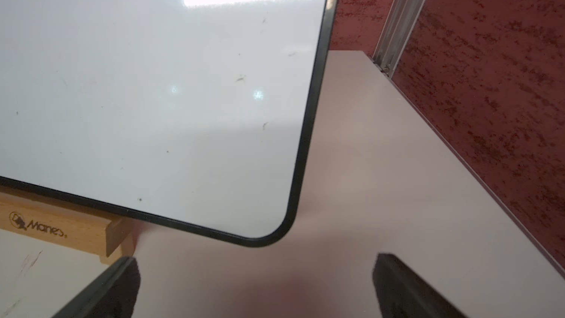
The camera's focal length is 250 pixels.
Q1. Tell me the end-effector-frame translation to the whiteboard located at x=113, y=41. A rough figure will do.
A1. left 7 centimeters; up 7 centimeters; forward 7 centimeters

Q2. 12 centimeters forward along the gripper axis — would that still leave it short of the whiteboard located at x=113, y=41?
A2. no

